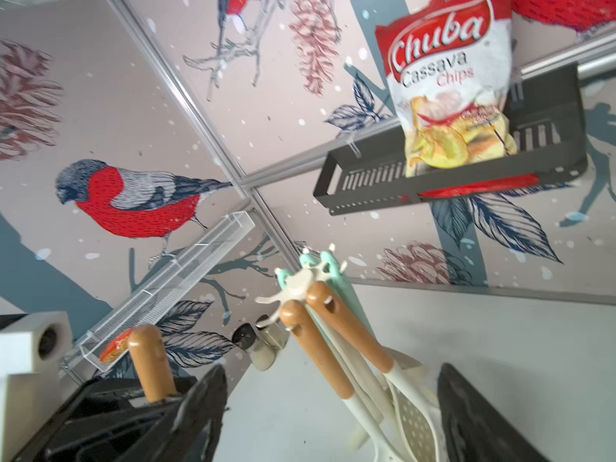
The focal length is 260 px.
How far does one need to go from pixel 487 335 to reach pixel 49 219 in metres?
0.947

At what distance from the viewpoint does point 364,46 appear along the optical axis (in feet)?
1.530

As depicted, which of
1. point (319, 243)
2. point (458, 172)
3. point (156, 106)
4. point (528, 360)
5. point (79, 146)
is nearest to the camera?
point (458, 172)

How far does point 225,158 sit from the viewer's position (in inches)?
33.15

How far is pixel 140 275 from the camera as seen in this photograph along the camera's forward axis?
2.297ft

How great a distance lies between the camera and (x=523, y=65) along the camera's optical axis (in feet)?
1.074

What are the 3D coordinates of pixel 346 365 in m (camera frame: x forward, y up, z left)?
(0.269, -0.131, -0.042)

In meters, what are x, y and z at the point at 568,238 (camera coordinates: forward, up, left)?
(0.460, -0.014, -0.505)

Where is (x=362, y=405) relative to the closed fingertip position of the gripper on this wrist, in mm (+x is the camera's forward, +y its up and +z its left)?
(177, -123, -50)

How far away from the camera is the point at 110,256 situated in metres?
0.662

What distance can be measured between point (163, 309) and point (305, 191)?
45.8cm

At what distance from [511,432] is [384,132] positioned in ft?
1.558

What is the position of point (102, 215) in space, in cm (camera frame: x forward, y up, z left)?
(65.7, 3.6, 48.4)

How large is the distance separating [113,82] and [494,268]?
3.326 feet

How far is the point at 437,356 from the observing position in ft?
1.732

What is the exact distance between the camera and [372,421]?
0.919 feet

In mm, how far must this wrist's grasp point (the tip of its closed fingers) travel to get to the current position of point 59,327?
213

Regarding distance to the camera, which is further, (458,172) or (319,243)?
(319,243)

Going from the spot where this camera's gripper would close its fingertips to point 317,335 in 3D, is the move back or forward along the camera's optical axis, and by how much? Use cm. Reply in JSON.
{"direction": "forward", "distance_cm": 13.9}

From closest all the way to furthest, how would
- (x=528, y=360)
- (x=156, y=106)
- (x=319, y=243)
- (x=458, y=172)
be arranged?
(x=458, y=172)
(x=528, y=360)
(x=156, y=106)
(x=319, y=243)

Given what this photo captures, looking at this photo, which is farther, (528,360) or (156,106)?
(156,106)

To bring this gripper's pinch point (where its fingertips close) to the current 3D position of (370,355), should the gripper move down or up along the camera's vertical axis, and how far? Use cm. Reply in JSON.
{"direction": "down", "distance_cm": 6.2}

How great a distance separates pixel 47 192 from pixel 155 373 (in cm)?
61.3

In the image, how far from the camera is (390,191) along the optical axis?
1.340ft

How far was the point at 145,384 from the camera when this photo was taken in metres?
0.206

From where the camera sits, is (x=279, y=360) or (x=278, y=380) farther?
(x=279, y=360)

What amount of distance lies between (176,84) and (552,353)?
103.7 cm
